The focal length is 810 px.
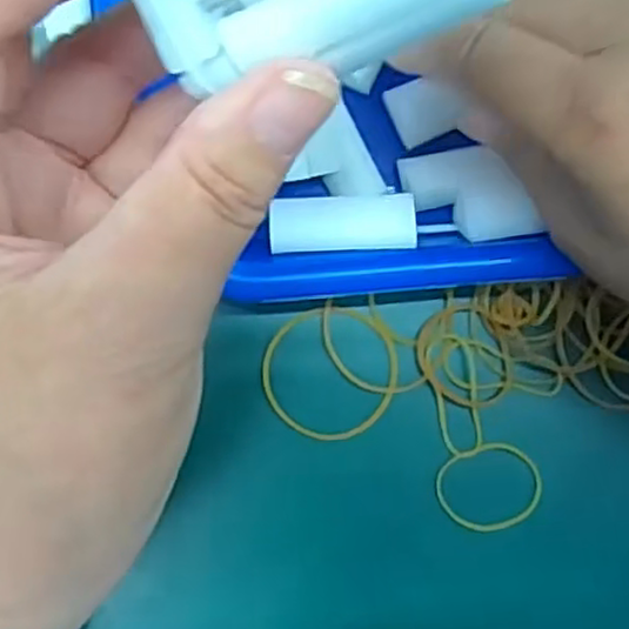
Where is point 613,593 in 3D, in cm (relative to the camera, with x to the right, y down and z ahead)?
(9.8, 9.1, 26.9)

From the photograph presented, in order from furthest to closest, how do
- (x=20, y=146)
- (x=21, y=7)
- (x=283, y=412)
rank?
(x=283, y=412) > (x=20, y=146) > (x=21, y=7)

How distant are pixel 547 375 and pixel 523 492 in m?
0.040

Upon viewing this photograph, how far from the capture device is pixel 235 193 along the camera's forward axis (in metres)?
0.139

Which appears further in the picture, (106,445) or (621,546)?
(621,546)

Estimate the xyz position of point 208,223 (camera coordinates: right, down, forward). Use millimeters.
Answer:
(-18, -15, 138)

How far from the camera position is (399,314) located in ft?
0.896

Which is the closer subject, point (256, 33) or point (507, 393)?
point (256, 33)

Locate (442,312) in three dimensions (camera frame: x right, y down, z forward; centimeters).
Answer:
(4.3, -0.1, 27.2)

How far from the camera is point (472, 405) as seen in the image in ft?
0.888

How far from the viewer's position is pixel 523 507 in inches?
10.70

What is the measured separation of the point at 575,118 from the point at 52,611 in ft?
0.525

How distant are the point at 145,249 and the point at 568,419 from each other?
184 mm

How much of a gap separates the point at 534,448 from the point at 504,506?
0.022 meters

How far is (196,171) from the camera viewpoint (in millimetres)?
135

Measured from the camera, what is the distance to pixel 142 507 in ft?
0.517

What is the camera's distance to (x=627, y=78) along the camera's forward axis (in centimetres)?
18.9

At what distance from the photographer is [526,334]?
0.894 ft

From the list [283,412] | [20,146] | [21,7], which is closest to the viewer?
[21,7]

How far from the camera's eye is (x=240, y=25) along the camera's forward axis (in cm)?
13.3

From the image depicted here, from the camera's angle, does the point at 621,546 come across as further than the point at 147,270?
Yes

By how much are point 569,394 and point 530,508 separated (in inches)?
1.58

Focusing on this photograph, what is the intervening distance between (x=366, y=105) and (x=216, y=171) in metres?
0.146
